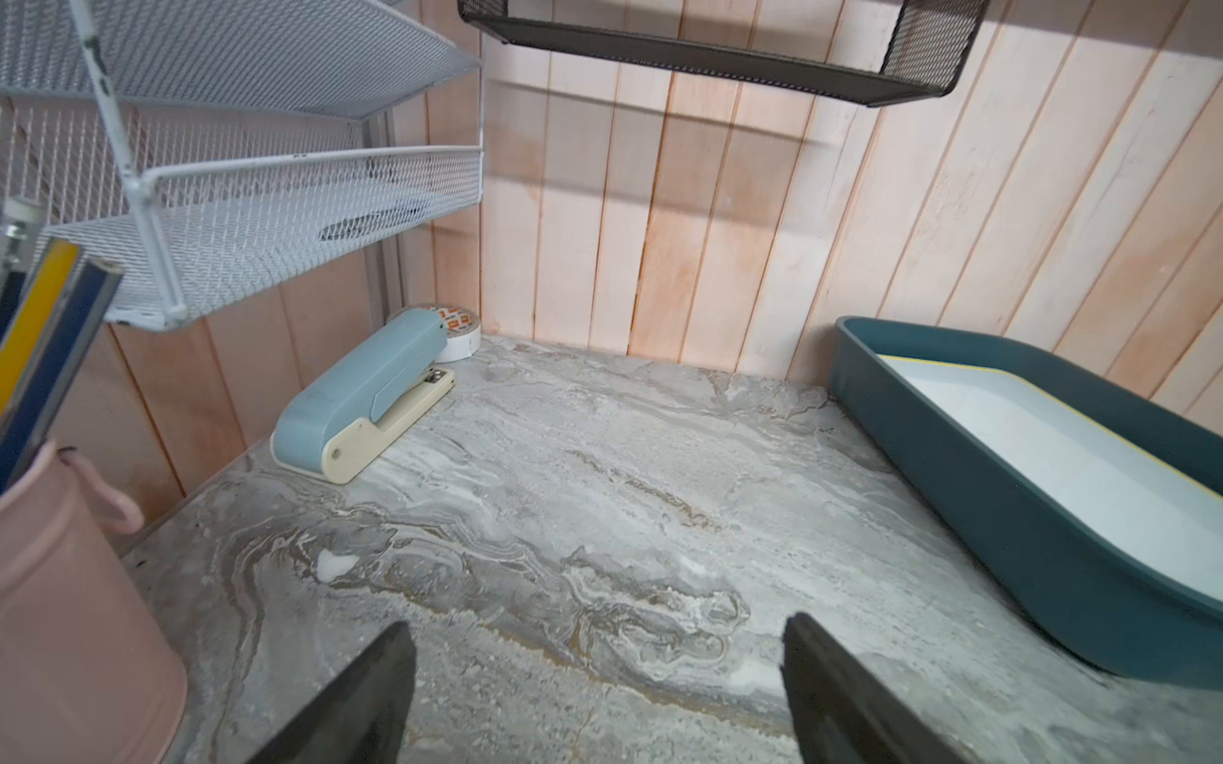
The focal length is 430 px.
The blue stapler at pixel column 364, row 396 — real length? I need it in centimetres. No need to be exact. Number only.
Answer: 15
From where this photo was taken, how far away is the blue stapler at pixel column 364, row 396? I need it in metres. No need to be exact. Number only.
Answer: 0.28
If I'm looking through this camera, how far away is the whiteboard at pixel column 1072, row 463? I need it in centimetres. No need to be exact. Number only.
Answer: 36
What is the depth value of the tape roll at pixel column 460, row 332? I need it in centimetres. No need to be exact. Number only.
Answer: 44
